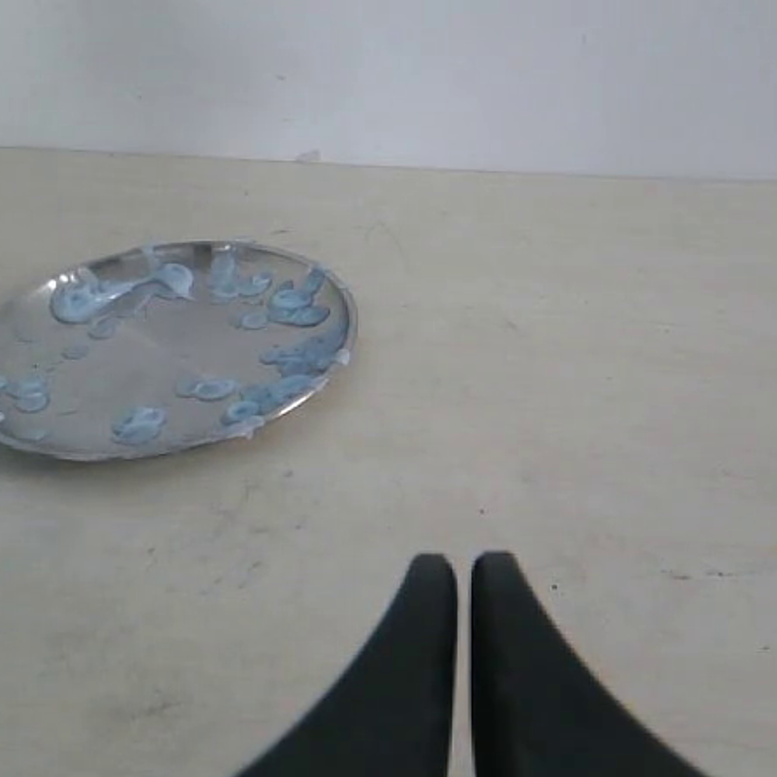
1. Looking at the gripper, is the plate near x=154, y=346 off to its left or its right?
1: right
2: left
2
